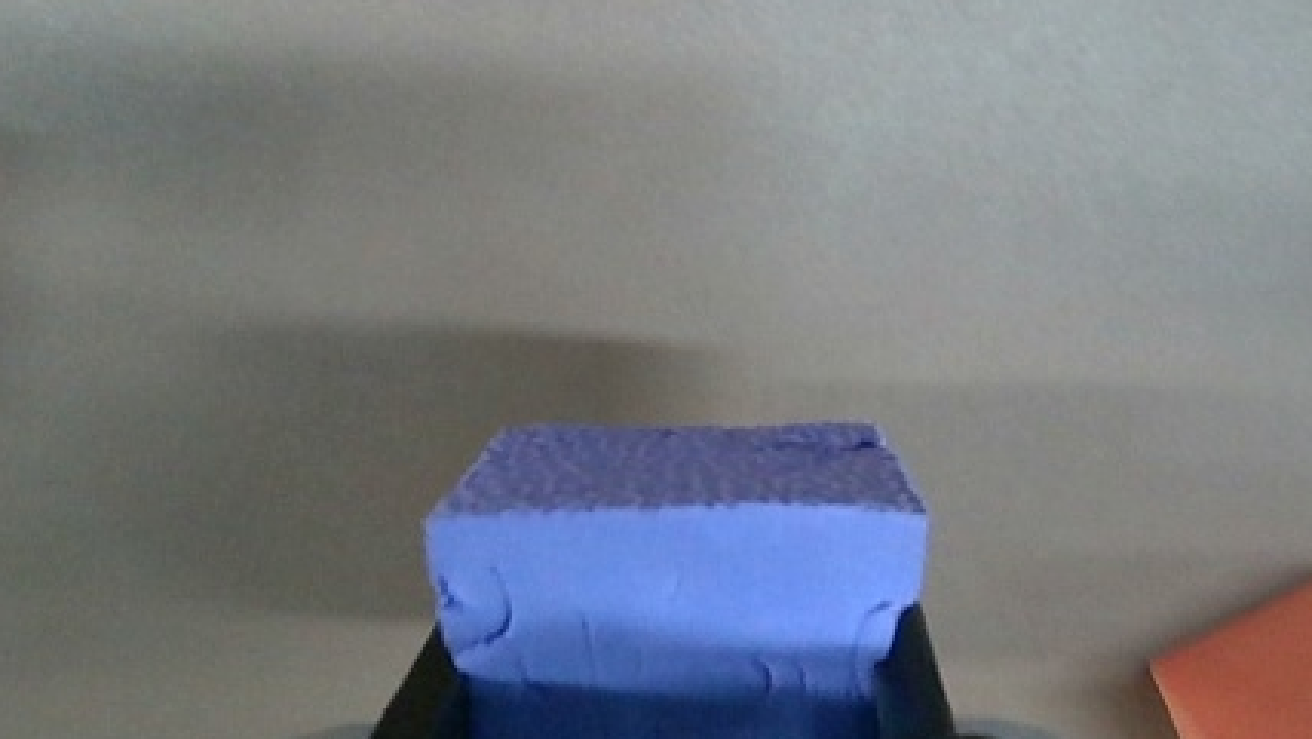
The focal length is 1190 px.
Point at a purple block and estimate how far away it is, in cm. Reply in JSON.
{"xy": [669, 599], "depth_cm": 13.3}
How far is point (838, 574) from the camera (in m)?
0.134
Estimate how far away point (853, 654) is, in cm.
13.5
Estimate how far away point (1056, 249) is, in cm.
27.0
